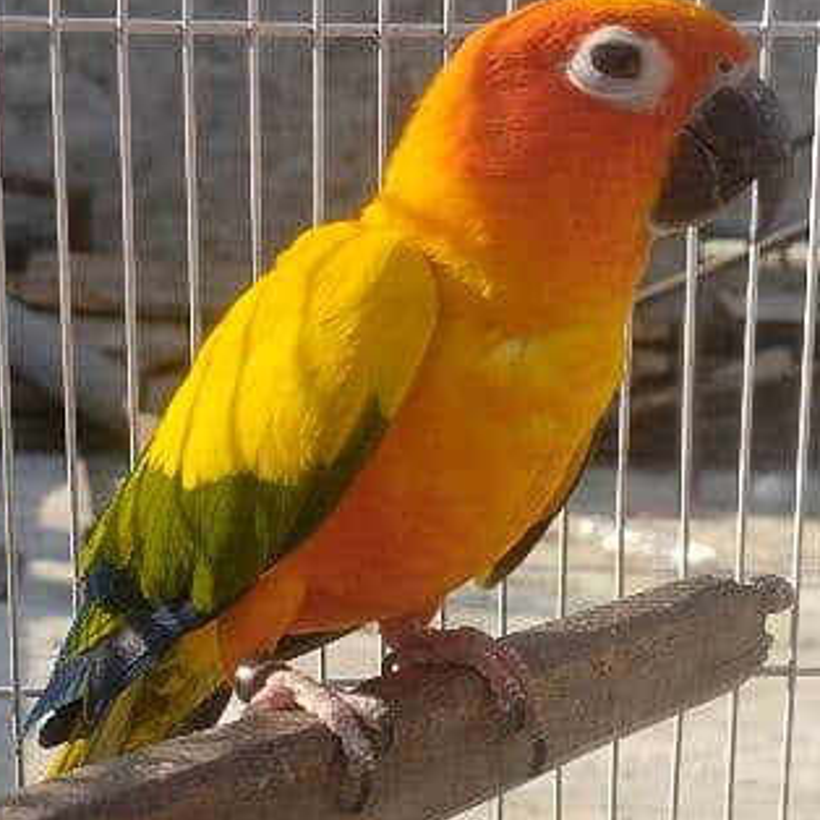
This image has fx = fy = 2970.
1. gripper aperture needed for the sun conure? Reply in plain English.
Measured across, the sun conure comes to 2.8in.
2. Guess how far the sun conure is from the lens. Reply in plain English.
Looking through the camera, the sun conure is about 21.5in away.
